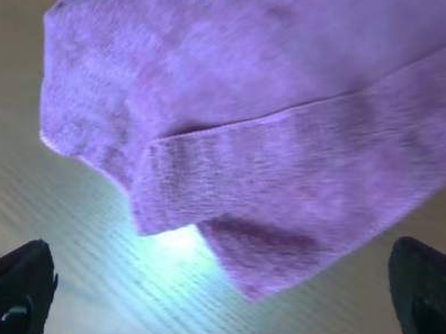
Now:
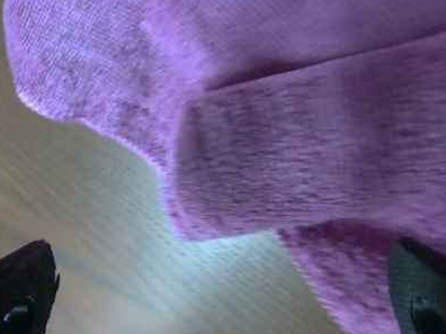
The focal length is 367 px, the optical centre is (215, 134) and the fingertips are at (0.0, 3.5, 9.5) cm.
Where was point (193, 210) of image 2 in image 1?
[148, 207]
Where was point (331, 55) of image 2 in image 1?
[225, 122]
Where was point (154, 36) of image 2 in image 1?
[132, 108]
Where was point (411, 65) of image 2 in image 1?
[260, 129]
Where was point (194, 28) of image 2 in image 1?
[155, 105]
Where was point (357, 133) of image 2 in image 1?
[237, 162]
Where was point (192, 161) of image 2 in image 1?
[149, 177]
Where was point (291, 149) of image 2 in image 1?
[203, 171]
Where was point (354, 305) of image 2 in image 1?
[238, 265]
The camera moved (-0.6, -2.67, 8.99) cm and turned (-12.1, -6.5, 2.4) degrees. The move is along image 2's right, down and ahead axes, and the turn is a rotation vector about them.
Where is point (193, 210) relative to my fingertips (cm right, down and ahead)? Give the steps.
Same point in image 1: (148, 207)
Lens distortion: small
With the camera's turn undone = (148, 207) rotated by (12.1, 6.5, -2.4) degrees = (193, 130)
Disparity in y = 130 - 210 = -80 px
Pixels from centre = 130 - 134 = -4 px
Depth = (focal length * move down - pixels from centre * move ahead) / disparity = (367 * (-2.67) - (-4) * 8.99) / (-80) = (-979.89 - (-35.96)) / (-80) = -943.93 / (-80) = 11.8 cm
Right of the camera = (x - centre x) * depth / focal length = (193 - 215) * 11.8 / 367 = -0.7 cm
Down from the camera = (y - centre y) * depth / focal length = (210 - 134) * 11.8 / 367 = 2.4 cm
From the fingertips = (right, down, depth) - fingertips = (-0.7, 2.4, 11.8) - (0.0, 3.5, 9.5) = (-0.7, -1.1, 2.3) cm
Between the fingers? no
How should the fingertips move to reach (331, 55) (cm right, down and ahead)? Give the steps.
Same point in image 1: (225, 122)
Lens distortion: small
With the camera's turn undone = (225, 122) rotated by (12.1, 6.5, -2.4) degrees = (266, 41)
Disparity in x = 266 - 331 = -65 px
Pixels from centre = 266 - 215 = 51 px
Depth = (focal length * move right - pixels from centre * move ahead) / disparity = (367 * (-0.6) - 51 * 8.99) / (-65) = (-220.2 - 458.49) / (-65) = -678.69 / (-65) = 10.4 cm
Right of the camera = (x - centre x) * depth / focal length = (331 - 215) * 10.4 / 367 = 3.3 cm
Down from the camera = (y - centre y) * depth / focal length = (55 - 134) * 10.4 / 367 = -2.2 cm
From the fingertips = (right, down, depth) - fingertips = (3.3, -2.2, 10.4) - (0.0, 3.5, 9.5) = (3.3, -5.7, 0.9) cm
Between the fingers? no
